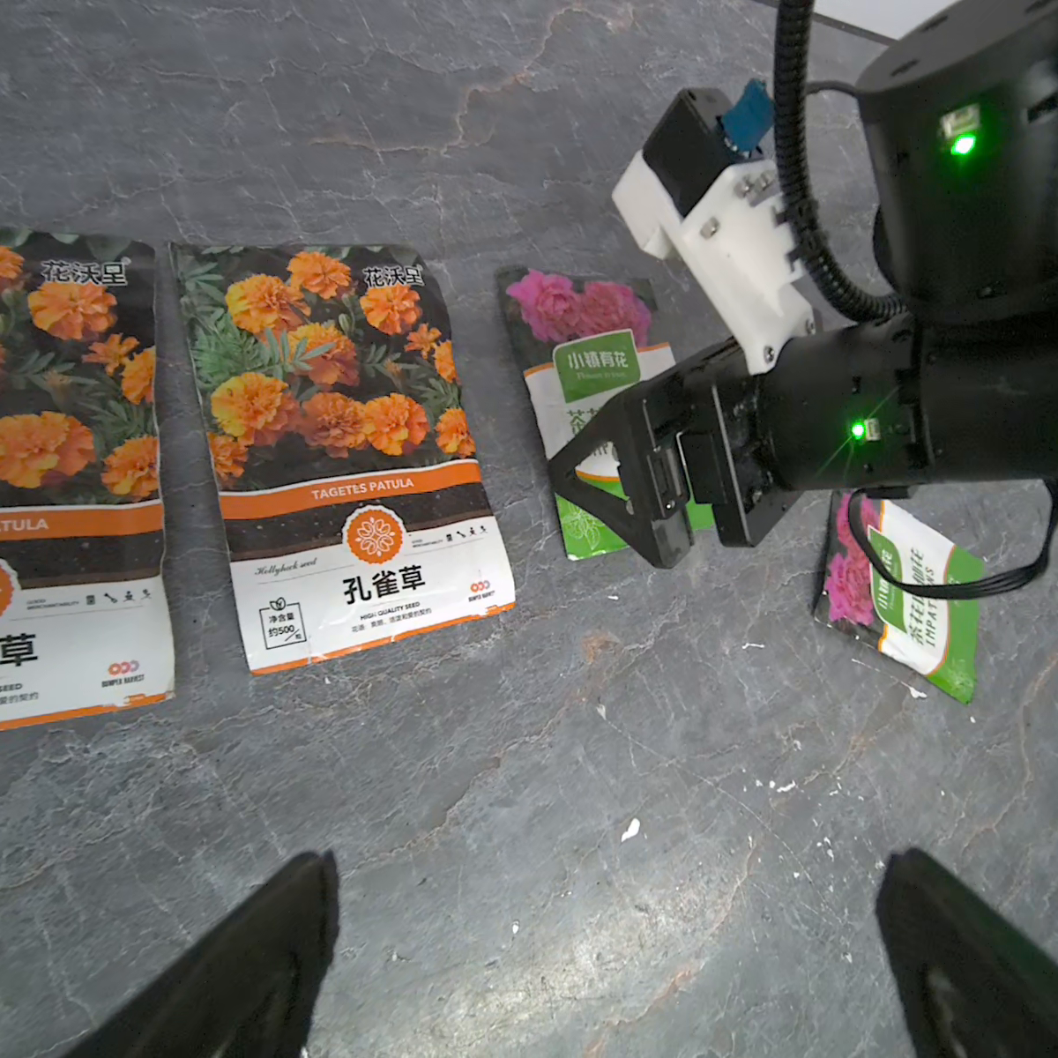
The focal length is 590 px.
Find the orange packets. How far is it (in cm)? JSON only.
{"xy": [352, 439], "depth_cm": 26.2}
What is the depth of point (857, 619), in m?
0.367
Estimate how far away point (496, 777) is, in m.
0.263
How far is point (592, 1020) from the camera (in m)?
0.258
